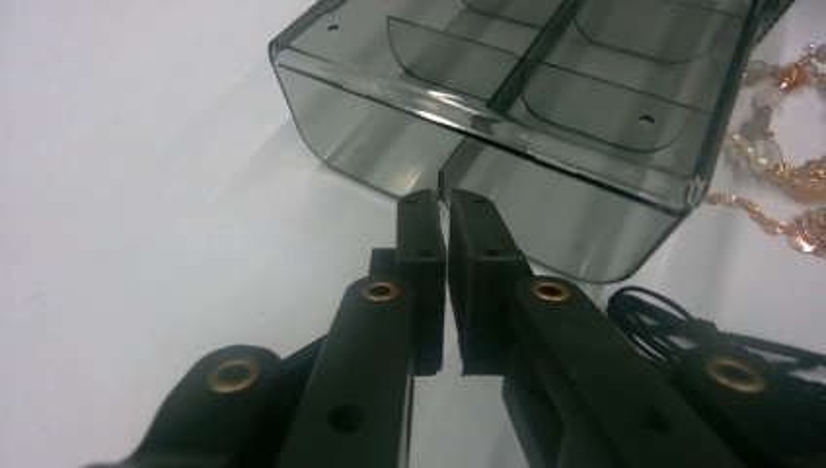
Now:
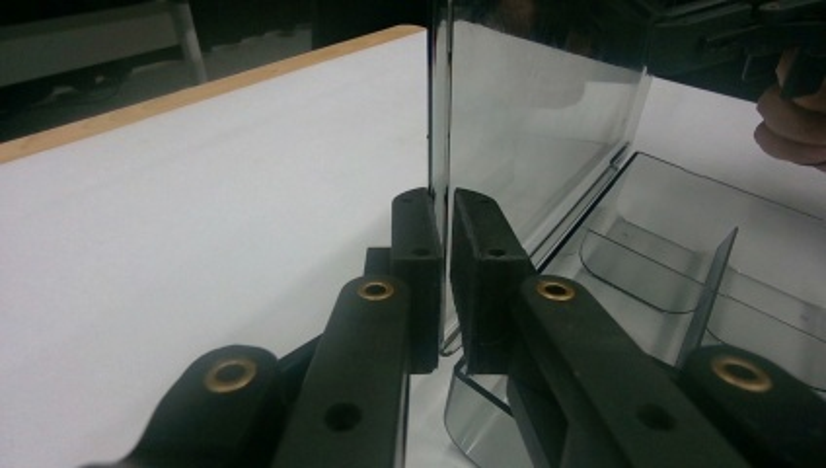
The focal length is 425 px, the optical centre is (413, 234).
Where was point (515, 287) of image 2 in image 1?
on the gripper
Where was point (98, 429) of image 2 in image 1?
[10, 206]
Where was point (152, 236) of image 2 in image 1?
[36, 61]
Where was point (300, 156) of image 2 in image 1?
out of view
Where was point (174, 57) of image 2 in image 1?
out of view
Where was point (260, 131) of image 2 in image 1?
out of view
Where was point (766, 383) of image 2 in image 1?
on the gripper
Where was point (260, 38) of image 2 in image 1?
out of view
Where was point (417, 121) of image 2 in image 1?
out of view
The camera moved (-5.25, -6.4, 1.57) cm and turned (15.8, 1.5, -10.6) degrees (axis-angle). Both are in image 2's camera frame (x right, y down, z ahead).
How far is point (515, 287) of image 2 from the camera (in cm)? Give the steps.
Same point in image 1: it moves with the camera, so can't triangulate
Depth ~ 7.9 cm
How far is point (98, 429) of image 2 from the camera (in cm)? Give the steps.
Same point in image 1: (10, 206)
Lens distortion: small
Without the rotation = (10, 206) rotated by (-15.8, -1.5, 10.6) degrees = (-8, 247)
Disparity in y = 247 - 429 = -182 px
Pixels from centre = 247 - 234 = 13 px
Depth = (focal length * move down - pixels from centre * move ahead) / disparity = (425 * (-6.4) - 13 * 1.57) / (-182) = (-2720 - 20.41) / (-182) = -2740.41 / (-182) = 15.1 cm
